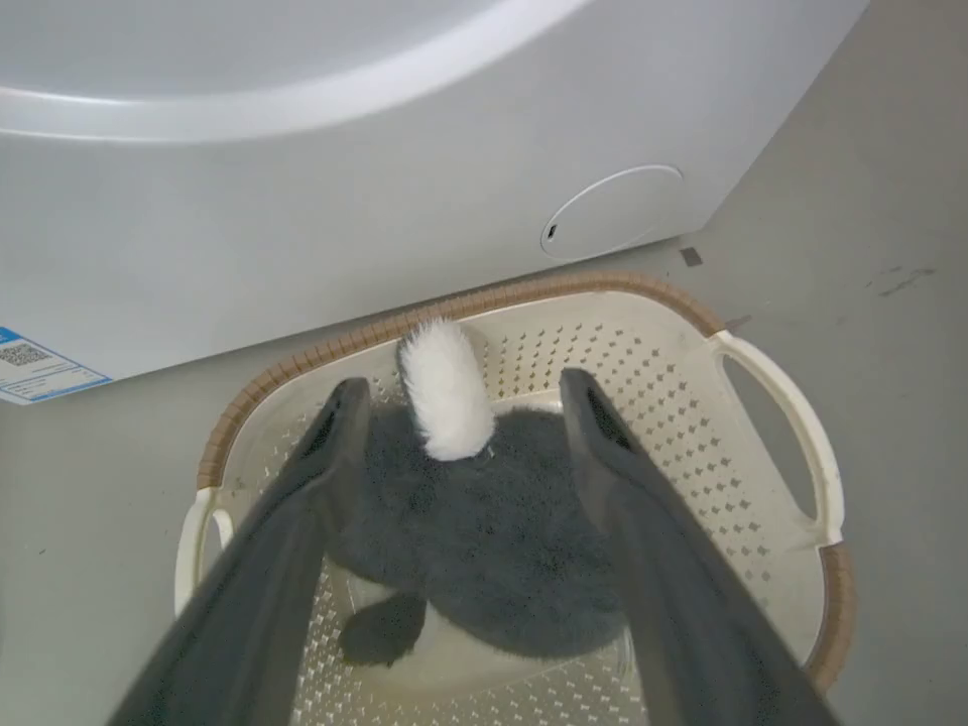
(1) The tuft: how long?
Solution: ~8.3 cm.
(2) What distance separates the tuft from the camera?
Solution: ~27.7 cm.
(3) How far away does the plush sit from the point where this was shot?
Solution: ~27.2 cm.
